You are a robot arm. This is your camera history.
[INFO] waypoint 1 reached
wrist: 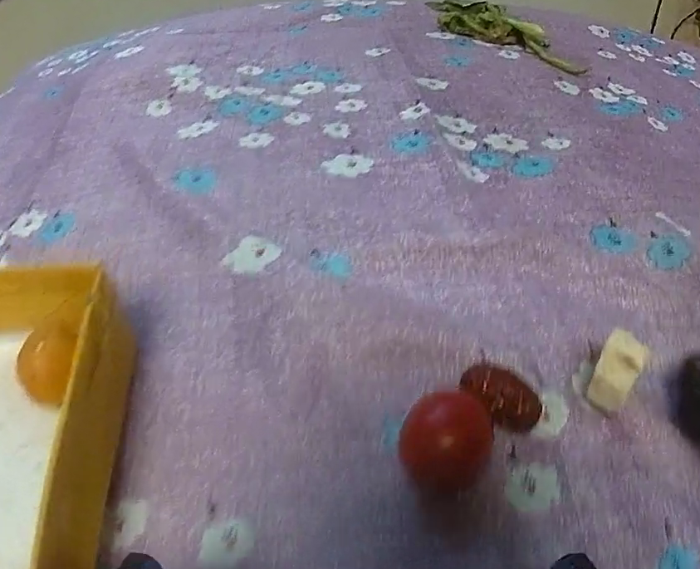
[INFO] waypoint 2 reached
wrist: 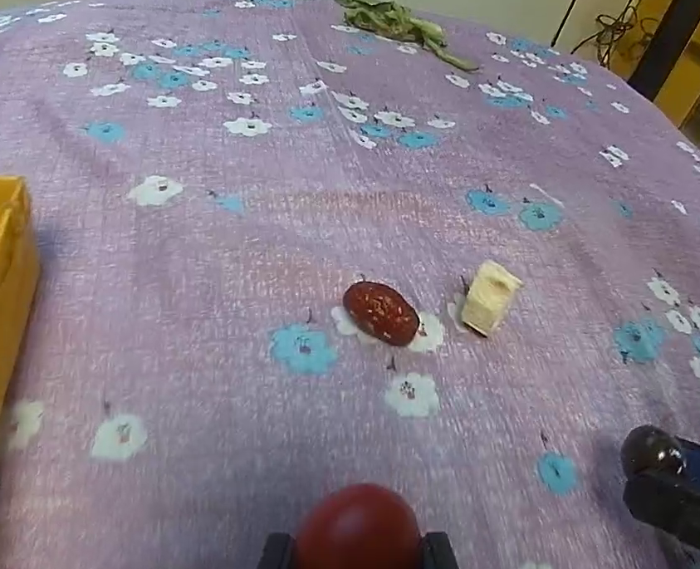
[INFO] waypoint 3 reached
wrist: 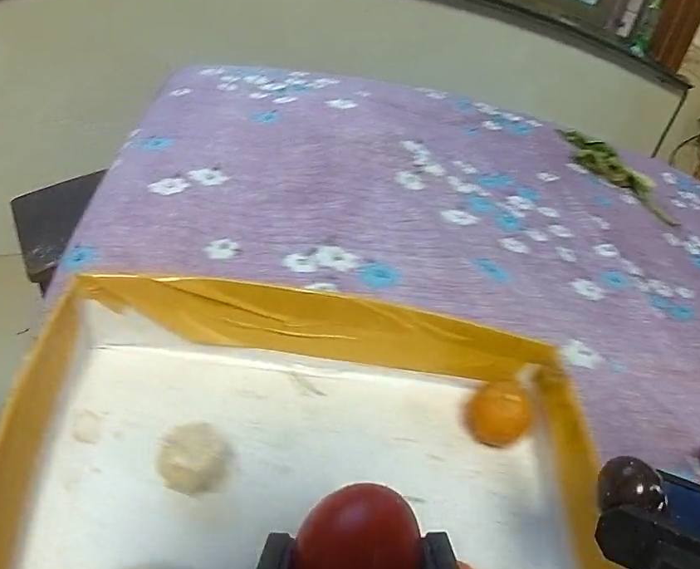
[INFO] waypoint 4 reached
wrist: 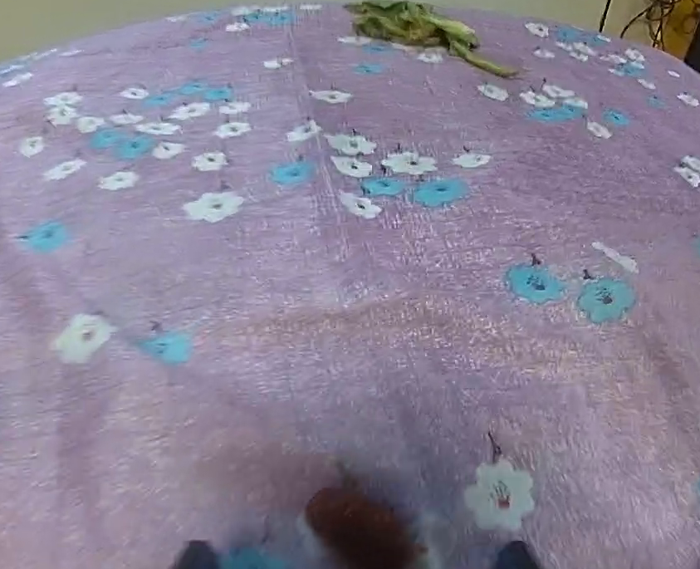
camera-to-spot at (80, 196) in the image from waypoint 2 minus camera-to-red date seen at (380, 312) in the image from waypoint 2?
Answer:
3.7 cm
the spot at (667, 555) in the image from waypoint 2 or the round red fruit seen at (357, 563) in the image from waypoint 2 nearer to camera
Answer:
the round red fruit seen at (357, 563) in the image from waypoint 2
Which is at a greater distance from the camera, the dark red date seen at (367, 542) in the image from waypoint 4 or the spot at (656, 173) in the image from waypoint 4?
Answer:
the spot at (656, 173) in the image from waypoint 4
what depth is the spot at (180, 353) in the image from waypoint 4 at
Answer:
16.8 cm
